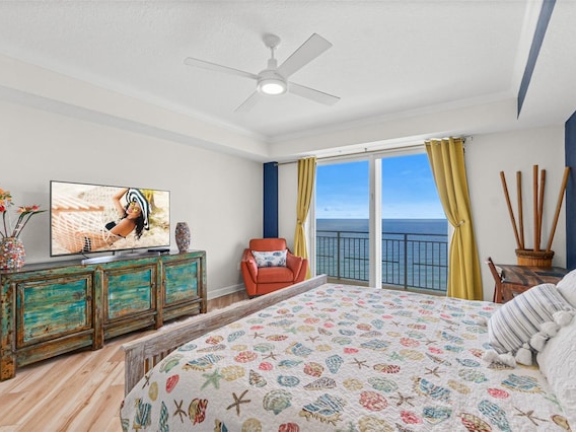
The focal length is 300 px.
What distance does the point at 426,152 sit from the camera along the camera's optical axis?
12.9ft

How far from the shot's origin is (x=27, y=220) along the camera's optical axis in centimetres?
290

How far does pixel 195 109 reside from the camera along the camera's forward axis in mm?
3691

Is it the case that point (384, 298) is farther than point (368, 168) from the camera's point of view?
No

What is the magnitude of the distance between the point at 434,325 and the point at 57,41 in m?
3.29

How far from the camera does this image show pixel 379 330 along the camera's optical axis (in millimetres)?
1632

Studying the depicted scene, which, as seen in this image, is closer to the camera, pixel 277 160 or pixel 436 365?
pixel 436 365

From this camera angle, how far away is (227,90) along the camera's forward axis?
10.4 feet

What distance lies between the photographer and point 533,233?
324cm

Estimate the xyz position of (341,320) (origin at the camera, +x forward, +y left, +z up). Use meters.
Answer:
(1.79, -0.33, -0.64)

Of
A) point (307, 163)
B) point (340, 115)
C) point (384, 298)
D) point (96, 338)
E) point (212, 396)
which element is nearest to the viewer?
point (212, 396)

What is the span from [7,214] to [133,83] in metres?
1.64

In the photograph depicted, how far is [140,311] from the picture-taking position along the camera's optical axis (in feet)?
10.6

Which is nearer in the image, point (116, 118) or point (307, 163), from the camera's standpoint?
point (116, 118)

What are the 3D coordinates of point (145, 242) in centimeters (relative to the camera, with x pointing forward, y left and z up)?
(357, 166, -31)

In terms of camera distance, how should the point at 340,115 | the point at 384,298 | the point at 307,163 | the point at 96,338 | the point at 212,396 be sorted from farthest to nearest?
the point at 307,163
the point at 340,115
the point at 96,338
the point at 384,298
the point at 212,396

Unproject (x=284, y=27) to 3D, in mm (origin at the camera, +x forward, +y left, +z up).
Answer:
(2105, 20, 1327)

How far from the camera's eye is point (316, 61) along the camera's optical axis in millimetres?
2539

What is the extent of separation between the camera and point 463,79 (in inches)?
111

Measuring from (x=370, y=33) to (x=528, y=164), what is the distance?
2.60 meters

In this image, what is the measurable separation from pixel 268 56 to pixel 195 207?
8.34ft

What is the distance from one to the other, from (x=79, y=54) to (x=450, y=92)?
3502 mm

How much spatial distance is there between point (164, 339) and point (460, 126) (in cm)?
364
